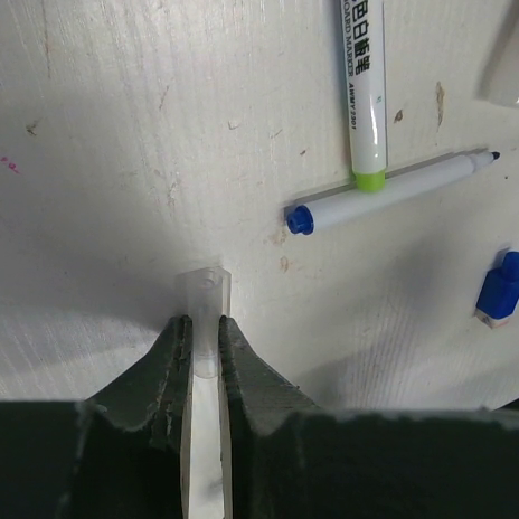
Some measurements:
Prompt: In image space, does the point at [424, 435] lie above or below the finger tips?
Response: Below.

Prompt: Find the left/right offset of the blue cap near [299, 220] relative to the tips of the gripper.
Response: Right by 2.9 cm.

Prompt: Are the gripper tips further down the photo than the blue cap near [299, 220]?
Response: Yes.

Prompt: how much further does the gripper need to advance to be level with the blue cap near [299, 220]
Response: 2.0 cm.

